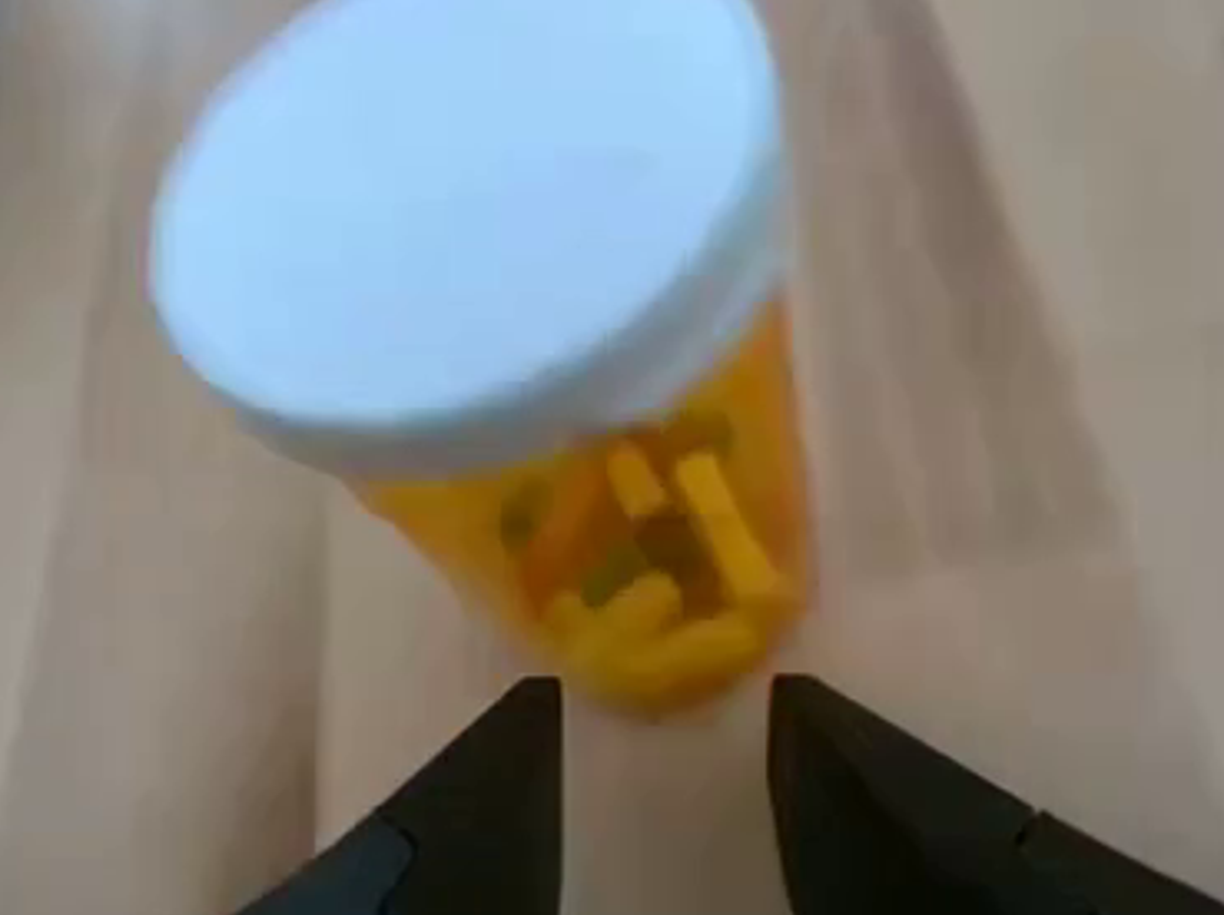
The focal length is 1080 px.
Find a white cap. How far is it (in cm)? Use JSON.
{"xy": [469, 260], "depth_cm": 6.8}
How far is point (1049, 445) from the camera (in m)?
0.117
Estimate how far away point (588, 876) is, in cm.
11.1
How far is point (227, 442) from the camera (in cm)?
15.5
